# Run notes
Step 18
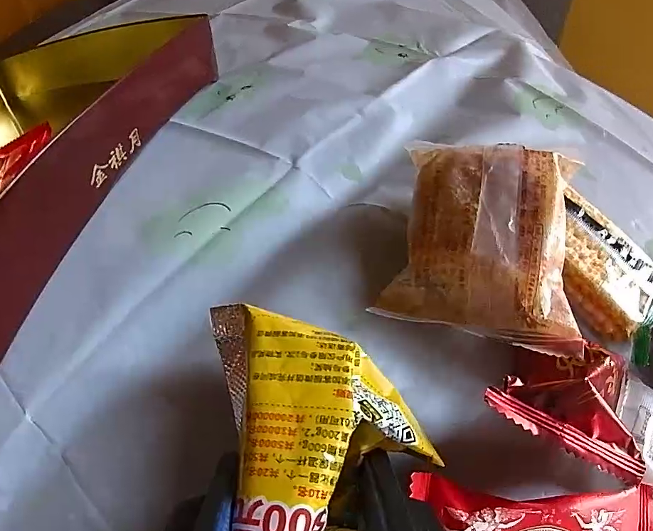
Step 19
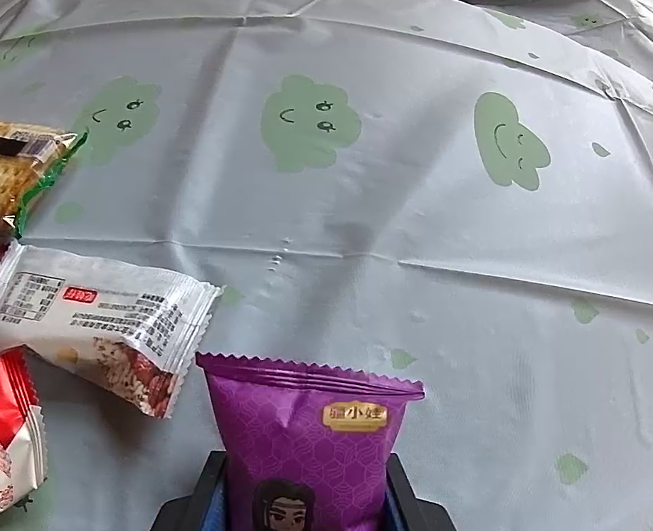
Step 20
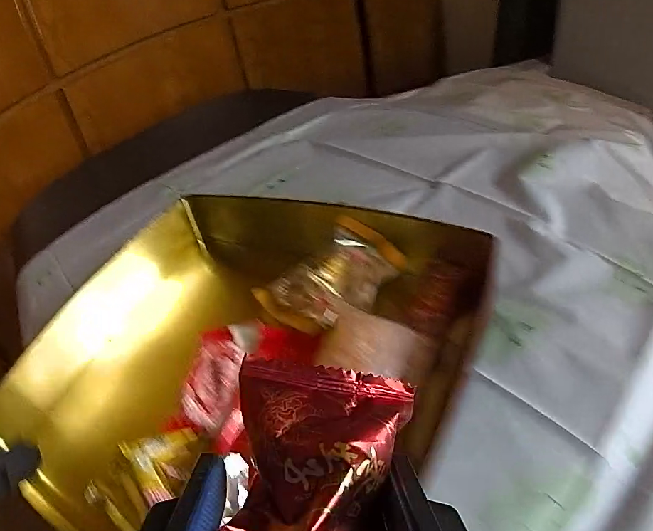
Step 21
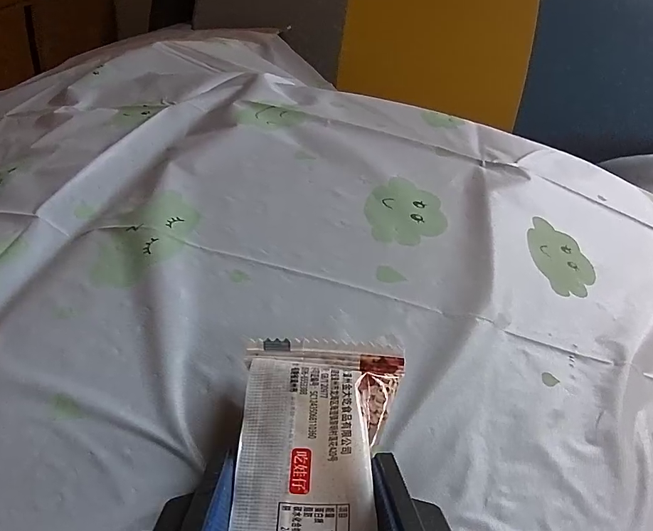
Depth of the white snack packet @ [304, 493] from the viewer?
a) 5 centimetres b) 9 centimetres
b)
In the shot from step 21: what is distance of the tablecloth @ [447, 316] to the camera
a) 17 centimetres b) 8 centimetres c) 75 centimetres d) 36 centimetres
a)
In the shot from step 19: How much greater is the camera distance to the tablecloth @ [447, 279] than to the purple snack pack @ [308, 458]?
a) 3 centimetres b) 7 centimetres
b)
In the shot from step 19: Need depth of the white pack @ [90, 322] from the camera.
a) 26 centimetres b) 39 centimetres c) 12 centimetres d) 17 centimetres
c)
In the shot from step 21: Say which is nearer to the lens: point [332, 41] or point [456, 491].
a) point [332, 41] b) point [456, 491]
b)
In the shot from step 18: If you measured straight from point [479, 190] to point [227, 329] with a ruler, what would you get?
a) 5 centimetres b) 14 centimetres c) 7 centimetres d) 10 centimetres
d)
